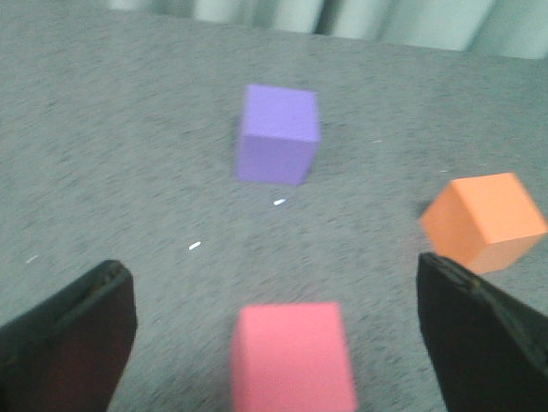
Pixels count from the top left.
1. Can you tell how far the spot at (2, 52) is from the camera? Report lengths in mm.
446 millimetres
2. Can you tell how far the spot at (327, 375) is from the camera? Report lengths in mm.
262 millimetres
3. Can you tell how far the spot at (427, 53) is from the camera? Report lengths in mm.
582 millimetres
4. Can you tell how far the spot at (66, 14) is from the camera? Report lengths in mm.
497 millimetres
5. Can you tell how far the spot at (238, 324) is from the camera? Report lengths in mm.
285 millimetres
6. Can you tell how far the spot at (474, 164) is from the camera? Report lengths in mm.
476 millimetres
